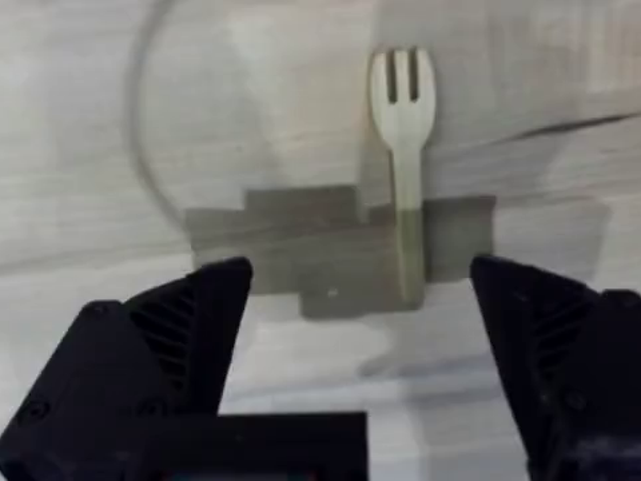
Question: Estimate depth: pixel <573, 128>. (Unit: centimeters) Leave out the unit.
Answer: 19.5

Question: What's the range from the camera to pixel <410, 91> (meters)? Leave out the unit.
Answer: 0.189

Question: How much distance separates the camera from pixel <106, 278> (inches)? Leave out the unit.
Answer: 9.2

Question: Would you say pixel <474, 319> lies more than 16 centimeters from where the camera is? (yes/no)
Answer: Yes

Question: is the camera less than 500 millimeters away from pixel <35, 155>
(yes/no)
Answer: Yes

